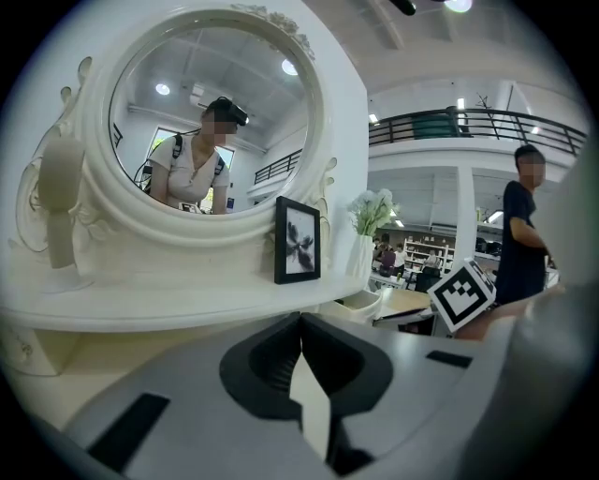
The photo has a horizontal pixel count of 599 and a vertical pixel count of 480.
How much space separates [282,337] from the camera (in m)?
0.077

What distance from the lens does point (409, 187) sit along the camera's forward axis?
274.6 cm

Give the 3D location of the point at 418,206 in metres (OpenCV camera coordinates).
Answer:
(3.643, -1.058, 3.426)

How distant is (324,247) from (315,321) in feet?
1.019

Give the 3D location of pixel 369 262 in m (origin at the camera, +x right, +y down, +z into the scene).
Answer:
(0.209, 0.062, 0.386)

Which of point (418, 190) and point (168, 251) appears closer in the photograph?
point (168, 251)

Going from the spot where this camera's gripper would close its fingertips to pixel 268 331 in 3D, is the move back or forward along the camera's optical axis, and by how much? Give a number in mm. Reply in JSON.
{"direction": "back", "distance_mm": 36}

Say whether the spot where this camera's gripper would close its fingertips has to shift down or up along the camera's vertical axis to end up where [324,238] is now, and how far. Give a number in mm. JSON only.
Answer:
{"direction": "up", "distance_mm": 62}

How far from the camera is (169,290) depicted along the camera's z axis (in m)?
0.147

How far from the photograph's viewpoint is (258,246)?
261 millimetres

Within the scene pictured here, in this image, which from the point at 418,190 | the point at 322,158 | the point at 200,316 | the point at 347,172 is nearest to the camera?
the point at 200,316

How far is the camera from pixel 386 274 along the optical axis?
7.945 feet

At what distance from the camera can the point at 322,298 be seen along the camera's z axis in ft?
0.693

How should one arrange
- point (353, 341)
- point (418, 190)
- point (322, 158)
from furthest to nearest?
point (418, 190) > point (322, 158) > point (353, 341)

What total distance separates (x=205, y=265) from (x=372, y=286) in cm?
343.3

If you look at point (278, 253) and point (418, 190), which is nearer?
point (278, 253)

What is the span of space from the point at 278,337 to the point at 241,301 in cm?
10.6

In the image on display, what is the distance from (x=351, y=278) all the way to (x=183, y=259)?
36.6 centimetres

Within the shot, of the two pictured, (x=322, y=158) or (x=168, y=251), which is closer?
(x=168, y=251)

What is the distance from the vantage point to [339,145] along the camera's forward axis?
1.388ft

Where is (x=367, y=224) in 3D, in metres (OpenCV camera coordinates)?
(0.208, -0.052, 0.397)

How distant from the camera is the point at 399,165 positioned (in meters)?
1.998

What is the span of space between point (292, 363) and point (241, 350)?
5.2 cm

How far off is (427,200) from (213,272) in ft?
15.524

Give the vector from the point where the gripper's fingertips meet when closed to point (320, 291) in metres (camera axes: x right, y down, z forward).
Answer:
(0.031, 0.032, 0.126)

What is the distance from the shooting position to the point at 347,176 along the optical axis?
0.495 meters

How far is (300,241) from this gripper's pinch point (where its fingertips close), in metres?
0.173
